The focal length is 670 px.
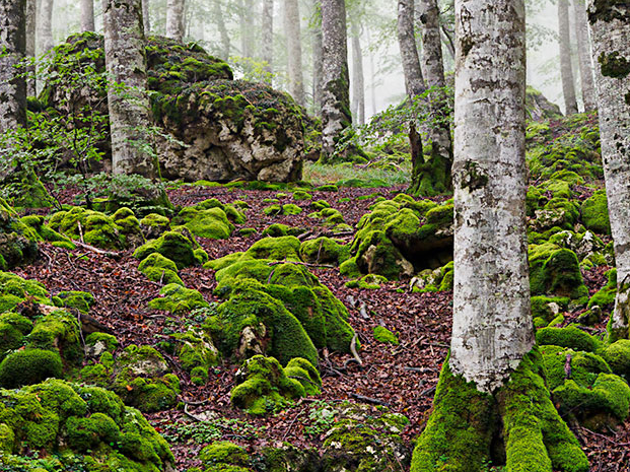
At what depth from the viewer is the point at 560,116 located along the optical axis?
25616 millimetres

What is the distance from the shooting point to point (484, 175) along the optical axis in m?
5.15

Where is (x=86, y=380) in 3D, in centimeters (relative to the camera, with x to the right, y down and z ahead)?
(-184, 116, 539)

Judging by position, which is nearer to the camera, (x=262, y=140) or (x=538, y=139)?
(x=262, y=140)

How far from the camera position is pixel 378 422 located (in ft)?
18.3

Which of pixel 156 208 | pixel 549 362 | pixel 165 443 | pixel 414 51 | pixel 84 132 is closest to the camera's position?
pixel 165 443

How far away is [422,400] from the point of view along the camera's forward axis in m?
6.16

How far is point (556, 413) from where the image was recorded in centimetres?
511

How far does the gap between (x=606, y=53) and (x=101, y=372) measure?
547 cm

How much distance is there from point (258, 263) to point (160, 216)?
2748mm

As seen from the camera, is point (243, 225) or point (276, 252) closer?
point (276, 252)

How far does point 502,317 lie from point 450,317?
303cm

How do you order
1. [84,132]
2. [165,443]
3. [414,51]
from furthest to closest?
1. [414,51]
2. [84,132]
3. [165,443]

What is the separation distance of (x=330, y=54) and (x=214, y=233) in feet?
28.8

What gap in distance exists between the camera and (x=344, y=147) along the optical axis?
1670cm

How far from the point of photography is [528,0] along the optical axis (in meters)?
29.1

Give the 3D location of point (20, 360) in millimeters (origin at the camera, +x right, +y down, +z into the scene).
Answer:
(-2221, 941, 5056)

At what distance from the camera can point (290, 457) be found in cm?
504

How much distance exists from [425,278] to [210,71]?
823 centimetres

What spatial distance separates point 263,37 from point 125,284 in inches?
818

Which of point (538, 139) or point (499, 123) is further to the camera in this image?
point (538, 139)

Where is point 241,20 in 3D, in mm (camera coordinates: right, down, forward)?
(-4127, -12143, 37763)

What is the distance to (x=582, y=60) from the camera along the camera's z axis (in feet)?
81.6
